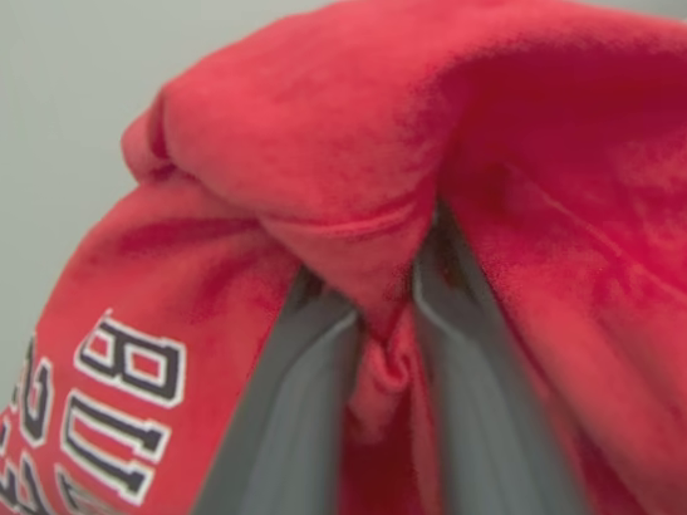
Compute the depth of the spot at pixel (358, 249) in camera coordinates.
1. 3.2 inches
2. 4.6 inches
1.
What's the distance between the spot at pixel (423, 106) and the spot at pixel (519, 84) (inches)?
0.6 inches
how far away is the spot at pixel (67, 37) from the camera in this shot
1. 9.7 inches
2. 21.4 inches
2.
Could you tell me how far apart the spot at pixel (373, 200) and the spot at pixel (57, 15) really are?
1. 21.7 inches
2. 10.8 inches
1.
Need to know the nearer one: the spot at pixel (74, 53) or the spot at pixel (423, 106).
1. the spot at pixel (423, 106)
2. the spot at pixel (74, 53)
1.
